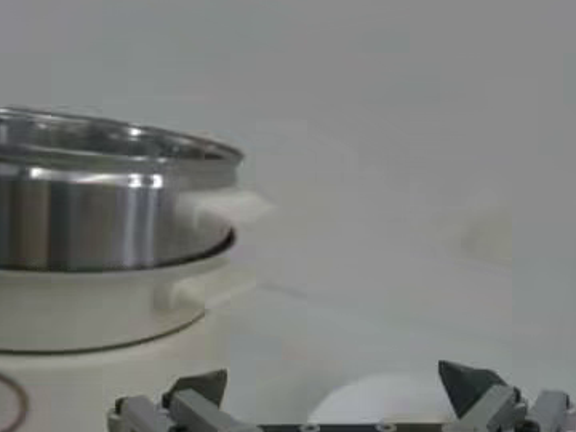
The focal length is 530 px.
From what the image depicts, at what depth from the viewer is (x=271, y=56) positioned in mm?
729

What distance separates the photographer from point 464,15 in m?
0.65

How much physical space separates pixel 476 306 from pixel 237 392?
35.9cm

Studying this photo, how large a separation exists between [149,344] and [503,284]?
497mm

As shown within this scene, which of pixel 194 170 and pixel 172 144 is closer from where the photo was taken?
pixel 194 170

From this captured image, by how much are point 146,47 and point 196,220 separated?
50.5 cm

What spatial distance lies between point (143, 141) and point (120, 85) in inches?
13.91

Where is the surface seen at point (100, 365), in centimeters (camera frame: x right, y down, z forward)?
(-12.1, 9.7, 33.8)

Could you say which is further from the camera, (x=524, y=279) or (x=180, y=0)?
(x=180, y=0)

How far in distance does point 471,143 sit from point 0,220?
0.55m

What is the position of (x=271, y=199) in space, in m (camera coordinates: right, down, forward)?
(-0.023, -0.022, 0.744)

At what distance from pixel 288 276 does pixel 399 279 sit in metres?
0.16

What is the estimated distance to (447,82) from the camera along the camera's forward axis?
0.67 meters

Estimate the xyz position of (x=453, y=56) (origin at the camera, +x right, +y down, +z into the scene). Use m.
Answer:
(0.206, -0.197, 0.660)

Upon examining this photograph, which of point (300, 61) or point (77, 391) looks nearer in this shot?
point (77, 391)

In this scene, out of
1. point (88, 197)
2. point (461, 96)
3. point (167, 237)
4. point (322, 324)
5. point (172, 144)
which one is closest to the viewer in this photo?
point (88, 197)

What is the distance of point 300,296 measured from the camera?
75.2cm

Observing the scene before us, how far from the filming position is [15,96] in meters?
0.84

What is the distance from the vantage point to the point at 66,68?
81.7cm

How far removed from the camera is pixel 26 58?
83.3 cm

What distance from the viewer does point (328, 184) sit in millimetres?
721

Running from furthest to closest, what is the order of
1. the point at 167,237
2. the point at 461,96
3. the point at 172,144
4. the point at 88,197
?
the point at 461,96 > the point at 172,144 > the point at 167,237 > the point at 88,197

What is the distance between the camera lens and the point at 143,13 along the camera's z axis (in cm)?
77.5
